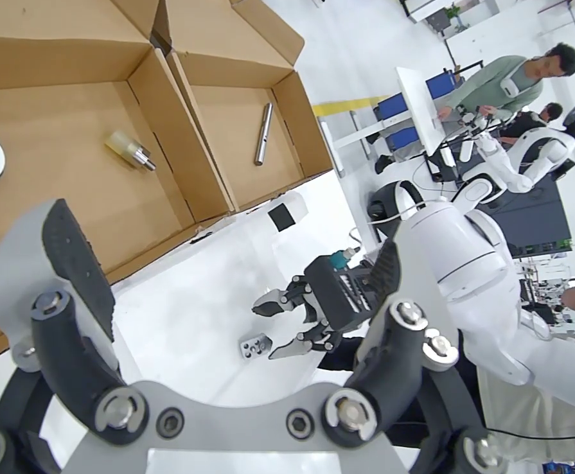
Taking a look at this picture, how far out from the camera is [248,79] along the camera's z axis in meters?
0.502

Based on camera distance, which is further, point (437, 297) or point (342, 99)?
point (342, 99)

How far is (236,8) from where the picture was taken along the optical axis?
1.821 ft

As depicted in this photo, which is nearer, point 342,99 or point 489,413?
point 489,413

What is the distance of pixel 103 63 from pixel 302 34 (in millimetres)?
2376

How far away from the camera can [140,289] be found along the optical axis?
0.308 metres

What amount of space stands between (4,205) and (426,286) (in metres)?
0.307

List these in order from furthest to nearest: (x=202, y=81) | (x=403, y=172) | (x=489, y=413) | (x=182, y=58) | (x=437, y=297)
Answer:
(x=403, y=172)
(x=489, y=413)
(x=202, y=81)
(x=182, y=58)
(x=437, y=297)

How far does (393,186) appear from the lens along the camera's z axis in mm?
2517

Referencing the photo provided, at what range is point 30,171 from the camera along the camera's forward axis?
0.786ft

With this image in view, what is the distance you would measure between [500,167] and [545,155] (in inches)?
9.14

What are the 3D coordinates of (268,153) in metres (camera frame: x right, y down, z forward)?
(-0.033, -0.151, 0.550)

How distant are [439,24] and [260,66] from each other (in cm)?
602.6

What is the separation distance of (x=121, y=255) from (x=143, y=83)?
207 mm

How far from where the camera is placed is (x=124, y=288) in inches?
11.57

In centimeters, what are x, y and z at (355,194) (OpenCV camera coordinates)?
(50.6, -31.9, 240.6)

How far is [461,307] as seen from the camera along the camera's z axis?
41.5cm

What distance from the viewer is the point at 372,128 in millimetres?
2162

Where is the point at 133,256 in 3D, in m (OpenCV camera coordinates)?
(-0.163, 0.022, 0.311)

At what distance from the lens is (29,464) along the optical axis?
2.31 inches

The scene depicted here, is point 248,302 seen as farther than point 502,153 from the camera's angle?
No

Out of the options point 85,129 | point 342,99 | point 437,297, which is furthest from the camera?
point 342,99

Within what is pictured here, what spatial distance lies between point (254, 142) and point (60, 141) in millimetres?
317
